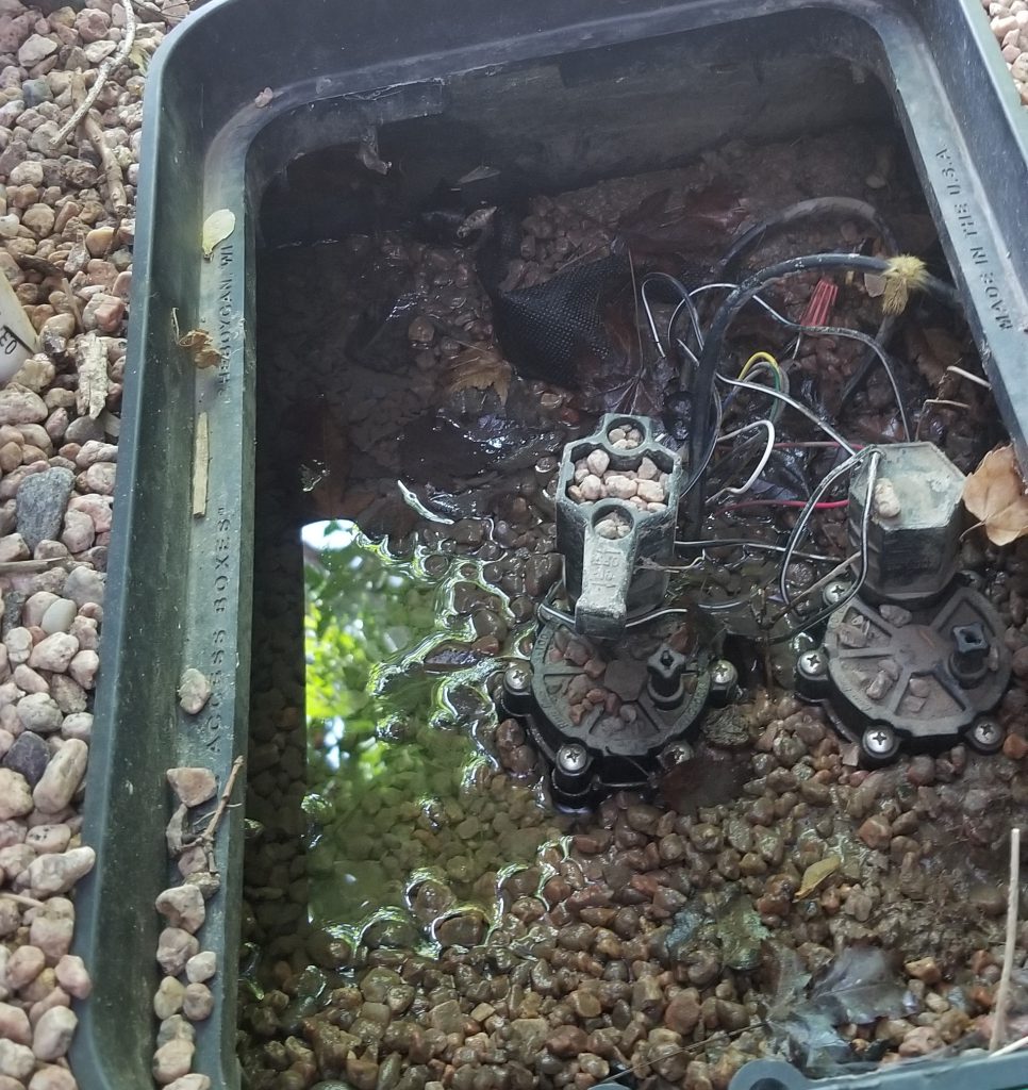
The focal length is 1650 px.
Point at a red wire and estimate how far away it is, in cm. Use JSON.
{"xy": [788, 504], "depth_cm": 70.6}
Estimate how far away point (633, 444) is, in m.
0.634
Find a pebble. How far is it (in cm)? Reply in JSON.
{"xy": [43, 505], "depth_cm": 57.8}
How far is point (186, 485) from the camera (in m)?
0.594
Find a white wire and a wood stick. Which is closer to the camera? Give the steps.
White wire: pixel (792, 406), depth ≈ 70.3 cm
Wood stick: pixel (1011, 942), depth ≈ 51.6 cm
Comparison: 51.6 < 70.3
Closer to the camera: wood stick
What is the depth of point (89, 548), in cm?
57.5
